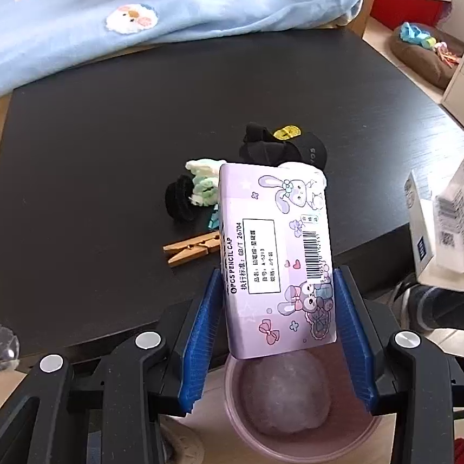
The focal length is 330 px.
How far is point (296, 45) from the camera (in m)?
0.492
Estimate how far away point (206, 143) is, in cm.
33.6
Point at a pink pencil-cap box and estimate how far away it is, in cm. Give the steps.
Position in the image: (279, 256)
Edge pixels: (269, 167), (283, 353)
Span in the image = sqrt((283 - 269)^2 + (353 - 167)^2) = 187 px
True span: about 6.3 cm
Depth = focal length * true span / span in the image = 330 * 6.3 / 187 = 11.1 cm
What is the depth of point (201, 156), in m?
0.324
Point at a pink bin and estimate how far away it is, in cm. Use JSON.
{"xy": [300, 413], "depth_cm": 46.6}
